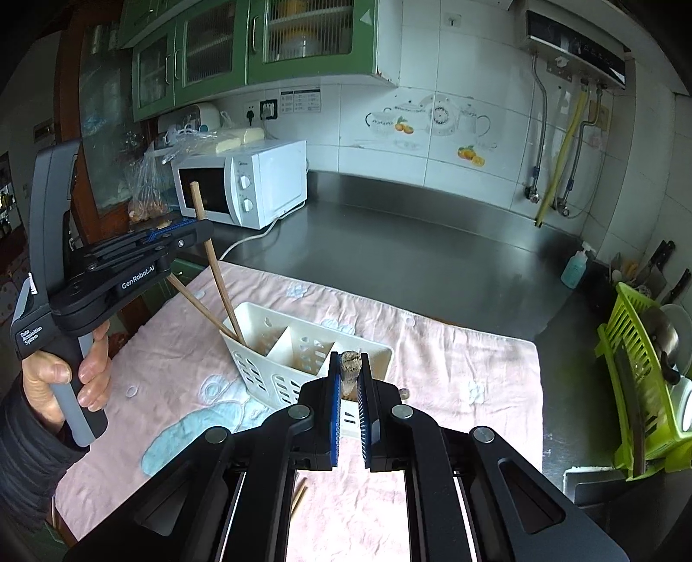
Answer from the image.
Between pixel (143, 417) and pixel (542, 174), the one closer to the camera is pixel (143, 417).
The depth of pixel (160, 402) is 33.7 cm.
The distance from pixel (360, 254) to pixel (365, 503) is 59.2 cm.
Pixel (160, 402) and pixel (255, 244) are 52.3 cm apart.
